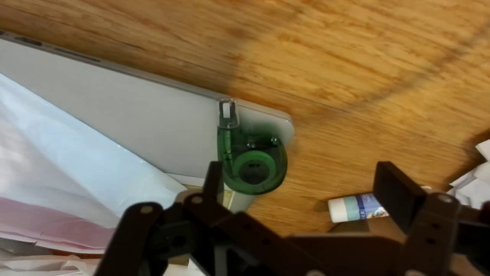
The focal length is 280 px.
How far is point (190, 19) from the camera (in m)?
0.167
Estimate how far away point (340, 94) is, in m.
0.200
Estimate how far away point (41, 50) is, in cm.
16.9
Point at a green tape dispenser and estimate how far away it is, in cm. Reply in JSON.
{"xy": [252, 156], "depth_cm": 19.0}
